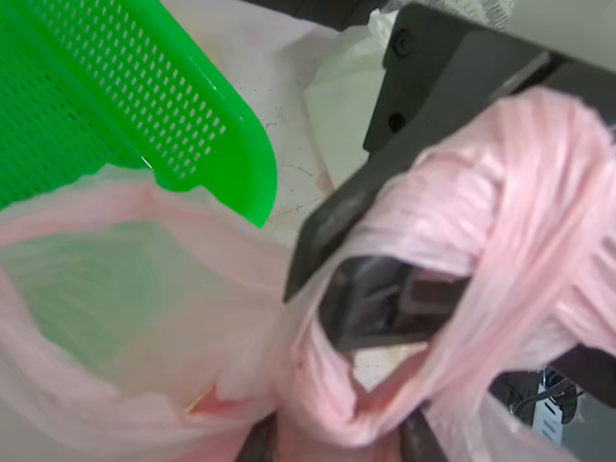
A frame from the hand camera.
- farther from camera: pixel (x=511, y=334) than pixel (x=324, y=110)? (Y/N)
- N
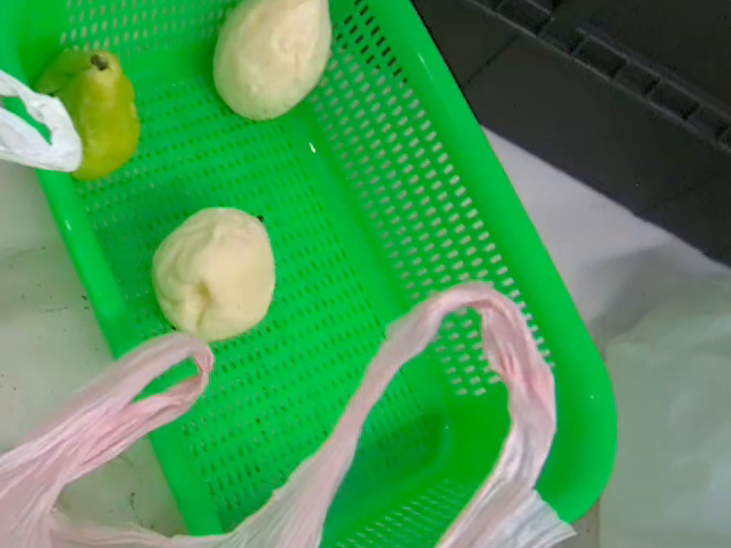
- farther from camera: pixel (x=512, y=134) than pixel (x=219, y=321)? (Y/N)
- Y
